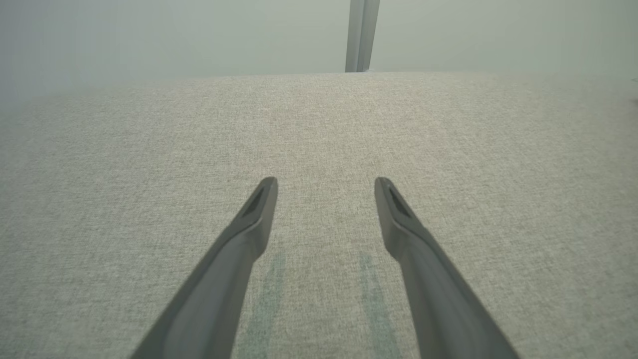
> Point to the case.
not in frame
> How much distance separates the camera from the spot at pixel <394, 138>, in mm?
approximately 202 mm
